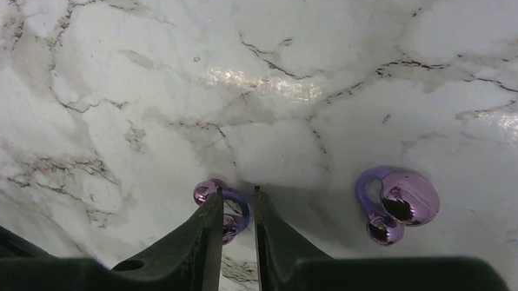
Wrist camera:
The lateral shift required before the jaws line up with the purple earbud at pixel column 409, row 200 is 0.05m right.
